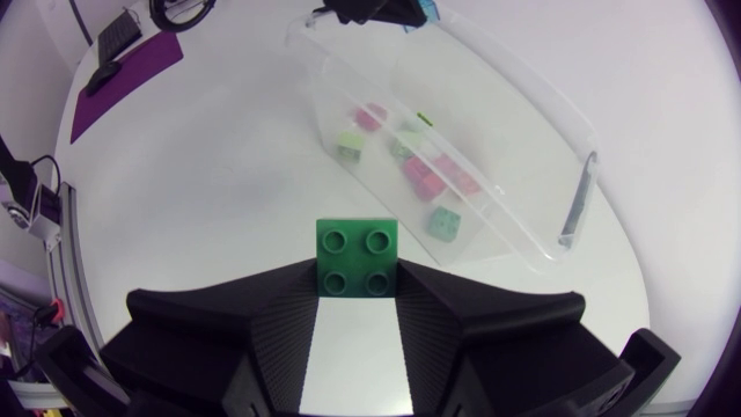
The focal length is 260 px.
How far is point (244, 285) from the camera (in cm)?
6.0
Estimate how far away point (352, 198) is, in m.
0.320
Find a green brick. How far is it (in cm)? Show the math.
Position in the image: (359, 257)
Edge pixels: (316, 257), (397, 257)
Size in pixels = 397 - 316 = 81 px
Real size ≈ 3.1 cm
Depth = focal length × real size / size in pixels = 260 × 3.1 / 81 = 10.0 cm
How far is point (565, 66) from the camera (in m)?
0.346
